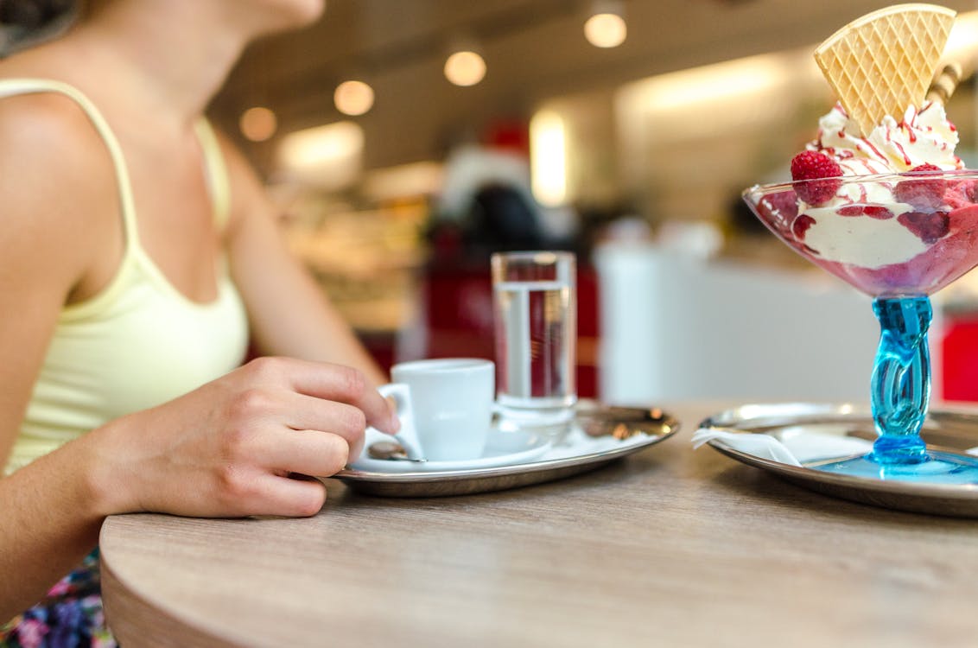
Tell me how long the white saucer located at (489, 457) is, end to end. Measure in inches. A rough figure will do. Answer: About 5 in.
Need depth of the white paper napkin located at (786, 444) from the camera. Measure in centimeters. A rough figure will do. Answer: About 87 cm.
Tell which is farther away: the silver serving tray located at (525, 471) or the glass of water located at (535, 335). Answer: The glass of water.
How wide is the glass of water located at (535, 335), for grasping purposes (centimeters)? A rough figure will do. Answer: About 6 cm.
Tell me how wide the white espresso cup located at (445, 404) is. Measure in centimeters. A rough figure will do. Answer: About 7 cm.
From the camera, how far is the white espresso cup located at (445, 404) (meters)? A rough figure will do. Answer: About 0.81 m.
